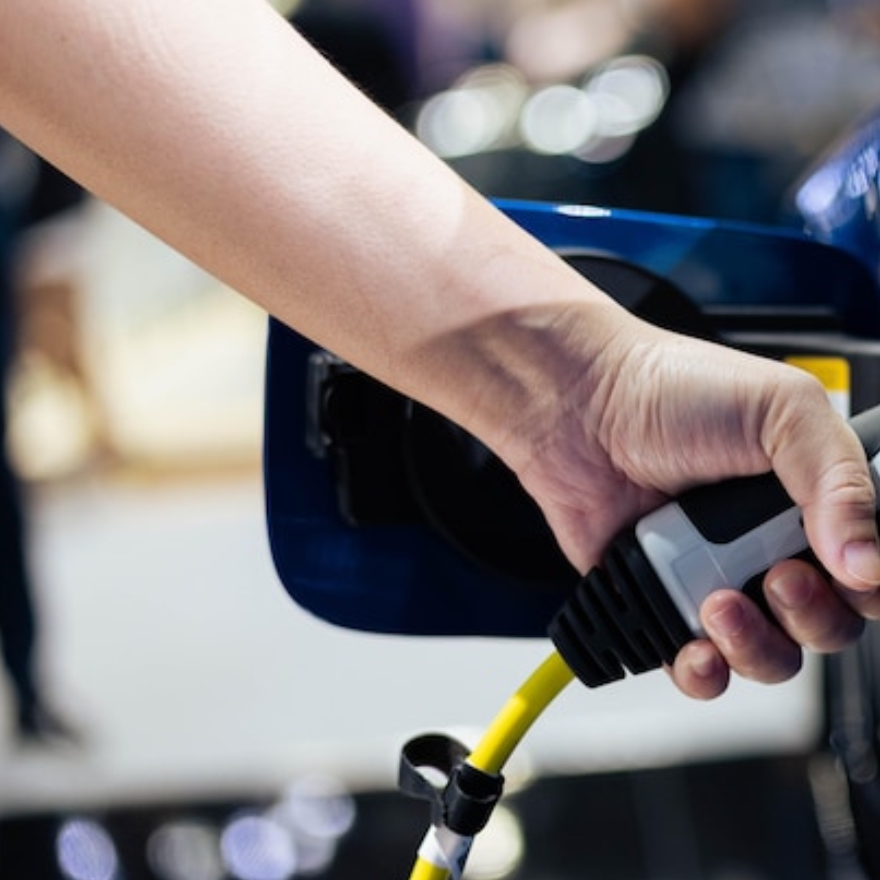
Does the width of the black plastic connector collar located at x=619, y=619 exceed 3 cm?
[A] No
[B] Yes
B
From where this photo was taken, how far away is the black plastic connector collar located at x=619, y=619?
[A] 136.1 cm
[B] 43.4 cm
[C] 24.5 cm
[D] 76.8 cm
D
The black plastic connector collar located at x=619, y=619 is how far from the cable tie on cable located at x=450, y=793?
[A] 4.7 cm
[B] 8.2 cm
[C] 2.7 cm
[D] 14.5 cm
B
